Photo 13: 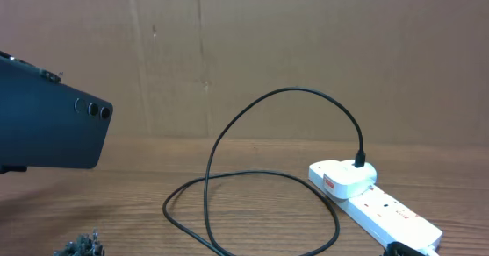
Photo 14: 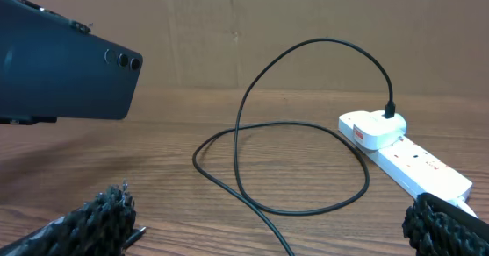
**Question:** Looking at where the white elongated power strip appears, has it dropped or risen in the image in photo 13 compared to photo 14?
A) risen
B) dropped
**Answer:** B

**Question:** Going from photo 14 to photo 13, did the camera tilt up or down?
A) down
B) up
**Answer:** B

